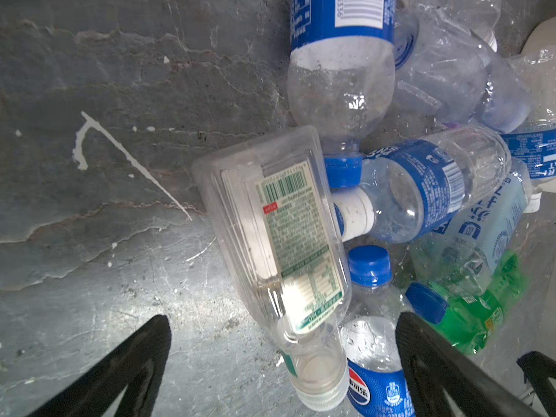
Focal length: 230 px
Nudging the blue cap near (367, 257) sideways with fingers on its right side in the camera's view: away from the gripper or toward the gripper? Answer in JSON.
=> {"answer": "toward the gripper"}
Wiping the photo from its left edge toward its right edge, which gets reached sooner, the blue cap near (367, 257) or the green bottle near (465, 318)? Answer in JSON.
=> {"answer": "the blue cap"}
